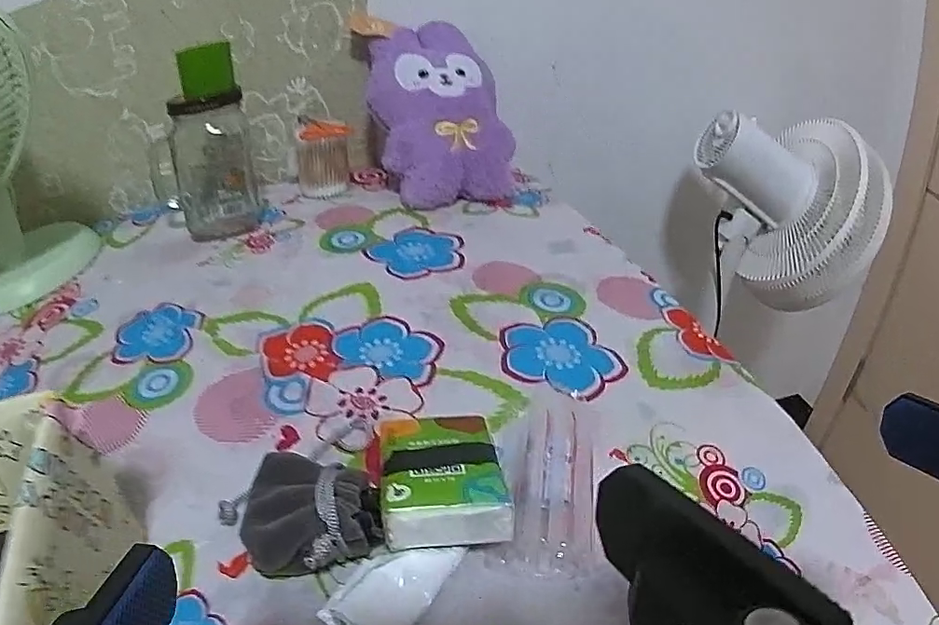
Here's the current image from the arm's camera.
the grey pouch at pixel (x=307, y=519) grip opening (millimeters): 59
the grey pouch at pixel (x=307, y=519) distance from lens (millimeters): 230
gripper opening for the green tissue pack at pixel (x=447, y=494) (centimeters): 5.1
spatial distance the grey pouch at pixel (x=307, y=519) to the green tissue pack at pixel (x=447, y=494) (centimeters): 5.8
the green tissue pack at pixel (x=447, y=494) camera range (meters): 0.229
